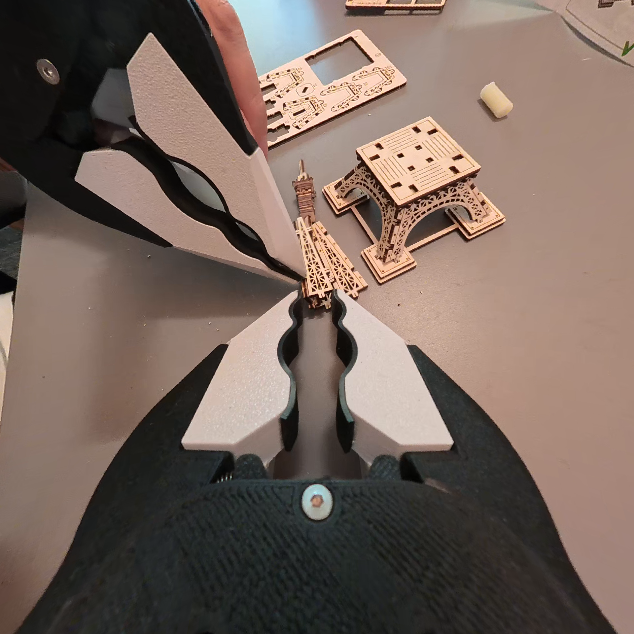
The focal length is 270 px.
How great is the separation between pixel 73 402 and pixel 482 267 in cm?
26.6

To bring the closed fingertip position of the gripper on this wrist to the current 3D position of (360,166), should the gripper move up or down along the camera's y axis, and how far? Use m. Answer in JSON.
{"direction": "up", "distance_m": 0.074}

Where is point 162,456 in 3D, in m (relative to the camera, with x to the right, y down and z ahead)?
(-0.035, 0.032, 0.061)

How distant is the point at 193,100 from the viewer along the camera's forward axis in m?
0.092

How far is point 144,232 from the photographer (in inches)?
4.78

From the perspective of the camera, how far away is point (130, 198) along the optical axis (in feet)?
0.367

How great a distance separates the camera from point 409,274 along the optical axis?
0.528 feet

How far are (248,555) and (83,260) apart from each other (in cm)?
25.4

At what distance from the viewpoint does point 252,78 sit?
0.120 meters

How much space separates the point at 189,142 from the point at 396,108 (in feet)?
0.597

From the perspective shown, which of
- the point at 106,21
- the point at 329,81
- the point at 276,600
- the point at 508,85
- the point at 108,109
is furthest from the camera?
the point at 329,81

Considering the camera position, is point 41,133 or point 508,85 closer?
point 41,133

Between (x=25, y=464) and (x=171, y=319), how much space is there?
11.9cm

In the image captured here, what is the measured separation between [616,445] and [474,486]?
11.9 centimetres

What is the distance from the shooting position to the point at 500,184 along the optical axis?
0.557 feet

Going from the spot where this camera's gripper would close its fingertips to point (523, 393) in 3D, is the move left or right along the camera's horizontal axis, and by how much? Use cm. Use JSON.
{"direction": "right", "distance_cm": 10.1}

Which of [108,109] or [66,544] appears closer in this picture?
[108,109]

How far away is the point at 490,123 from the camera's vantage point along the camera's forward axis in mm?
187

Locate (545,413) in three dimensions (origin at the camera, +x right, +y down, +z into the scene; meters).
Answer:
(0.108, 0.046, 0.126)

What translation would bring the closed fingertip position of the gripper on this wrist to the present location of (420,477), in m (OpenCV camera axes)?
(0.022, 0.049, -0.095)

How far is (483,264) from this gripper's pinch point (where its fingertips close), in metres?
0.099

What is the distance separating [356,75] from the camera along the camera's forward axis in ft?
0.733

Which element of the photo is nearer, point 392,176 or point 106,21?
point 106,21

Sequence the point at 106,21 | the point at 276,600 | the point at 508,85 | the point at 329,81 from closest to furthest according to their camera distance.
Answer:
1. the point at 276,600
2. the point at 106,21
3. the point at 508,85
4. the point at 329,81

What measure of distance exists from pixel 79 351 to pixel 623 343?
317 mm

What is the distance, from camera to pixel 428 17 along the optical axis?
0.236 m

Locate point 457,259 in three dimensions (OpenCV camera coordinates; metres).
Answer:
(0.084, -0.034, 0.159)
